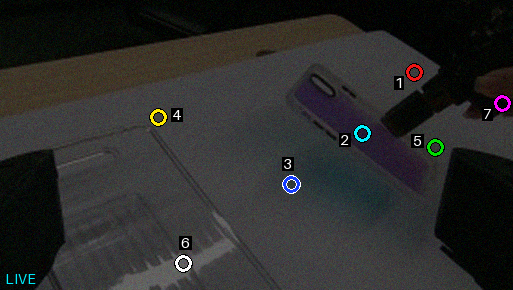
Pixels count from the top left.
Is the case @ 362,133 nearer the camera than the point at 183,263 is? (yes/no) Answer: No.
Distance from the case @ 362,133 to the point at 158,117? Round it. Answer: 8 in.
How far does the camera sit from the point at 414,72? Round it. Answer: 24 in.
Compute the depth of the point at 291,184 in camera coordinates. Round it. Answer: 15 in.
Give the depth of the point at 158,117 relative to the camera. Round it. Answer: 15 in.
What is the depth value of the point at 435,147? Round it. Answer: 19 in.
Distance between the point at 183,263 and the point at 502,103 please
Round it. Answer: 11 in.
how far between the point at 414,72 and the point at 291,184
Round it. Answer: 14 in.
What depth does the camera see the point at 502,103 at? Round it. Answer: 13 in.
